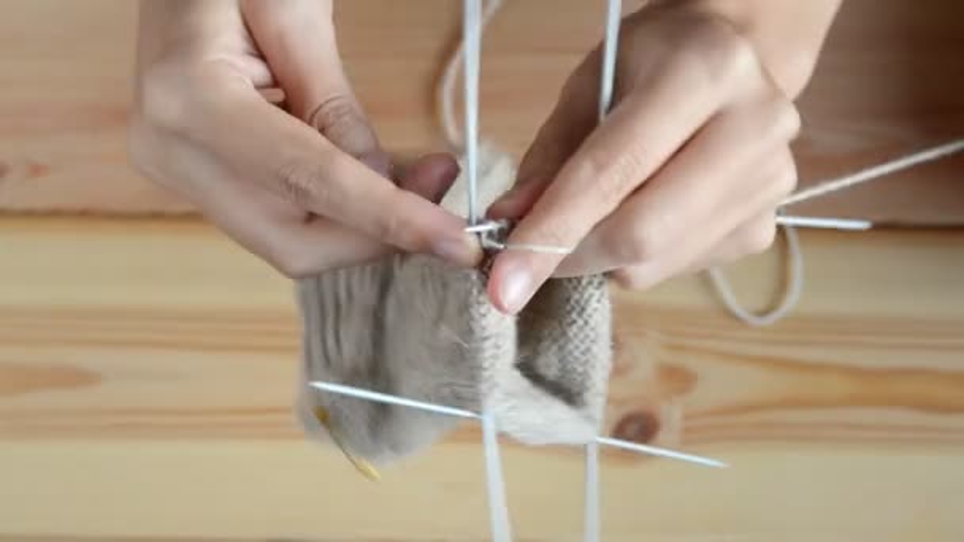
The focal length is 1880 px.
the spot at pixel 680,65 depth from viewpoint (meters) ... 0.695
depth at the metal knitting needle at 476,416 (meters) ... 0.713
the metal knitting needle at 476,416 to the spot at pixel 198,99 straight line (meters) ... 0.164
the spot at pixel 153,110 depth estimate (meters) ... 0.749
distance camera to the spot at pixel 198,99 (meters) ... 0.734
